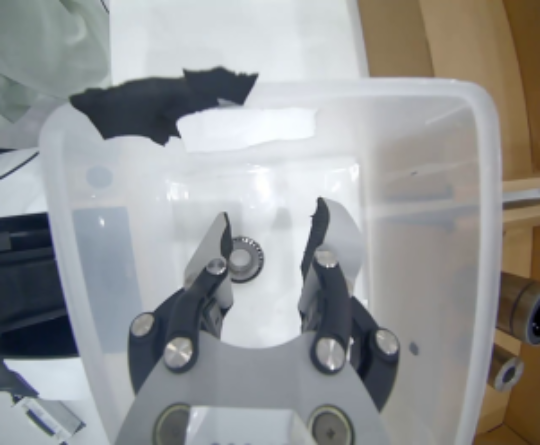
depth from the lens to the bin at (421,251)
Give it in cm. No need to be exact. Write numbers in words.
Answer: thirteen centimetres
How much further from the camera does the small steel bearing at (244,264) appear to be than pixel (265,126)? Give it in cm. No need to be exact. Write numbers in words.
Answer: six centimetres
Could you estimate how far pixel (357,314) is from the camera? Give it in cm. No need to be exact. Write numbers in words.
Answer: eight centimetres
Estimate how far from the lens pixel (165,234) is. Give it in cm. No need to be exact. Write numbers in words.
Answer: seventeen centimetres
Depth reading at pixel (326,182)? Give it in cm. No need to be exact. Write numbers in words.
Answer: eighteen centimetres
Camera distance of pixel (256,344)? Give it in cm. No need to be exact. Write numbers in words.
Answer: eighteen centimetres
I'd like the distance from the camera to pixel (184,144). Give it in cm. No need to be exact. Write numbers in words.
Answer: twelve centimetres
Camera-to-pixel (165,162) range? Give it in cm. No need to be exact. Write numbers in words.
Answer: seventeen centimetres
